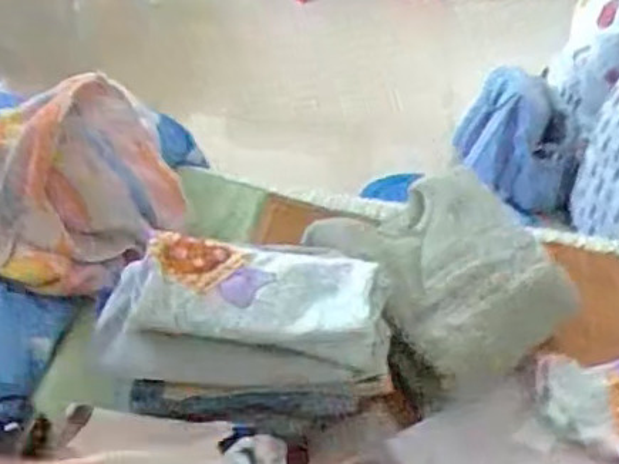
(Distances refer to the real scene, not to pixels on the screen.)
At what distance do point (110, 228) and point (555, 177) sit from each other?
1.177 metres

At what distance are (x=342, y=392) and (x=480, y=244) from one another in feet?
1.031

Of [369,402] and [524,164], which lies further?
[524,164]

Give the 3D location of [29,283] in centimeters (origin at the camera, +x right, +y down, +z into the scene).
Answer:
(-35.5, 6.6, 101.6)

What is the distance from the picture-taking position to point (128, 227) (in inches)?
40.85

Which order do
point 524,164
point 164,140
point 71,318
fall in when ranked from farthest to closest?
point 524,164 → point 164,140 → point 71,318

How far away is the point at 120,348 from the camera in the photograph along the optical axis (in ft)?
2.592

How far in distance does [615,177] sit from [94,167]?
1163mm

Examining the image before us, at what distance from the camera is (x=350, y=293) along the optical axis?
85.7cm

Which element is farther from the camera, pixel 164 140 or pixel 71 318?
pixel 164 140

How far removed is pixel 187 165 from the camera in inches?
50.60

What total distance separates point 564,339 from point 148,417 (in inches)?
25.84

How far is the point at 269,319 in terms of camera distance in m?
0.824

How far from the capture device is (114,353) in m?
0.789

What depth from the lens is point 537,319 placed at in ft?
3.219

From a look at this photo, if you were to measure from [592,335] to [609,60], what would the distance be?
3.942 feet

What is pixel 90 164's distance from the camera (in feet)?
3.452

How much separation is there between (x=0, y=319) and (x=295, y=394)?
1.271 ft

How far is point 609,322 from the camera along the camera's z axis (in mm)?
1206

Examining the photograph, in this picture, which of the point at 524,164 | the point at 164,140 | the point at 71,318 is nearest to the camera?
the point at 71,318

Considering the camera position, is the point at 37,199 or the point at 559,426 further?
the point at 37,199

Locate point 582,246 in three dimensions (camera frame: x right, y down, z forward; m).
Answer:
(0.415, 0.023, 1.241)

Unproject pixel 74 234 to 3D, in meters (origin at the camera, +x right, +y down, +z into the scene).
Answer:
(-0.305, 0.003, 1.044)
